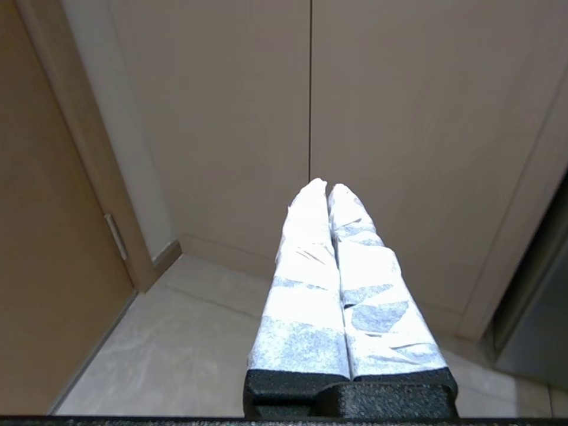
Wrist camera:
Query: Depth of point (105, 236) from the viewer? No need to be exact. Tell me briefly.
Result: 43 inches from the camera.
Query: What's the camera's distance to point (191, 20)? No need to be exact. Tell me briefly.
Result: Roughly 33 inches.
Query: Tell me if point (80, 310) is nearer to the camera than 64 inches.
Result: yes
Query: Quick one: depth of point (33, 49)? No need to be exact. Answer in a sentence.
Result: It's 31 inches away.
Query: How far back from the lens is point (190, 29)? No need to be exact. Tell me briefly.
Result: Estimated at 34 inches.
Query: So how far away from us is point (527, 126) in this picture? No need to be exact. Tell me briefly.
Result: 28 inches or so.
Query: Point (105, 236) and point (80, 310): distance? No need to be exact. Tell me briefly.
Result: Roughly 8 inches.
